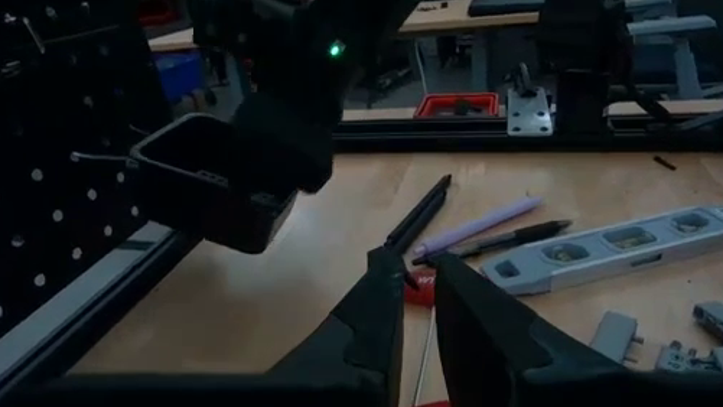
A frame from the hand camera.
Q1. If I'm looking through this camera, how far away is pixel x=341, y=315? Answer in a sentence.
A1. Pixel x=341, y=315 sits about 7.4 cm away.

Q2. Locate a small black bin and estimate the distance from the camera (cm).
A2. x=207, y=184, 31.8 cm

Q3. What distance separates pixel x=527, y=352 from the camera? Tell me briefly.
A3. Maybe 6.2 cm.

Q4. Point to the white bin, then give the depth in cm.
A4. This photo doesn't show any white bin.

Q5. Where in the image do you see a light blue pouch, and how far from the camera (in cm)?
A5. This image doesn't seem to have a light blue pouch in it.

